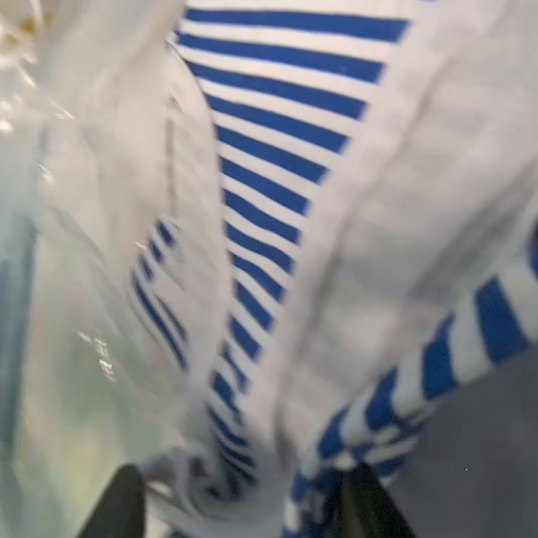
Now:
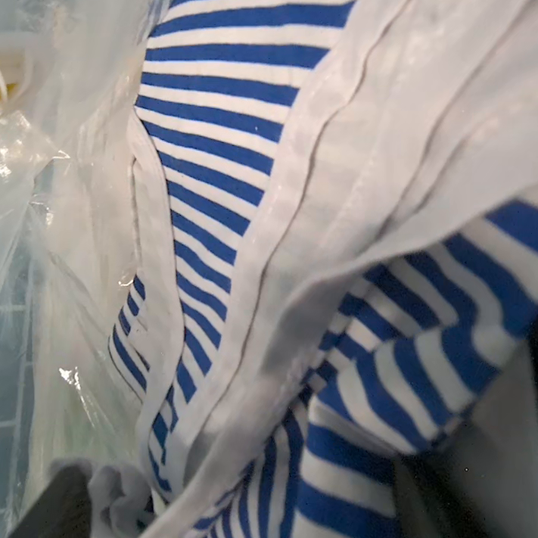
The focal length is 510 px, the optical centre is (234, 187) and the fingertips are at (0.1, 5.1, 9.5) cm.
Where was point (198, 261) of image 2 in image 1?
[256, 211]
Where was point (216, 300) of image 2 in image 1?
[280, 253]
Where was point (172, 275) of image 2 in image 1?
[220, 226]
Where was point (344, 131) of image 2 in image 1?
[474, 69]
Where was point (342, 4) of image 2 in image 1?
out of view
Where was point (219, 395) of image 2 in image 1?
[293, 352]
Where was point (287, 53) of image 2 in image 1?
out of view
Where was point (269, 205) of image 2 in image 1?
[357, 152]
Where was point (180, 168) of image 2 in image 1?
[235, 113]
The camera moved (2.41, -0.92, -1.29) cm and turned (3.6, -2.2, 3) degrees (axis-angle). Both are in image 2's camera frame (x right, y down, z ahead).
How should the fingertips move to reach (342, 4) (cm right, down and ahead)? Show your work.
In image 1: out of view, so can't triangulate
Depth: about 9.9 cm
Right of the camera: about 2.1 cm
Down from the camera: about -3.3 cm
From the fingertips = (right, down, depth) - fingertips = (2.1, -3.3, 9.9) - (0.1, 5.1, 9.5) = (2.0, -8.4, 0.4) cm
Is that point where the fingertips would close? no
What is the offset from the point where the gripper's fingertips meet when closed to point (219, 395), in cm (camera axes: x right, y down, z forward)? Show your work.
In image 1: (293, 352)
Lens distortion: small
With the camera's turn undone = (293, 352) rotated by (-3.6, 2.2, -3) degrees = (324, 385)
Shift in x = 324 - 219 = 105 px
Pixels from centre = 324 - 234 = 90 px
Depth = (focal length * move right - pixels from centre * move ahead) / shift = (510 * 2.41 - 90 * (-1.29)) / 105 = (1229.1 - (-116.1)) / 105 = 1345.2 / 105 = 12.8 cm
Right of the camera: about -0.4 cm
Down from the camera: about 4.9 cm
From the fingertips = (right, down, depth) - fingertips = (-0.4, 4.9, 12.8) - (0.1, 5.1, 9.5) = (-0.5, -0.2, 3.3) cm
Is that point where the fingertips would close? no
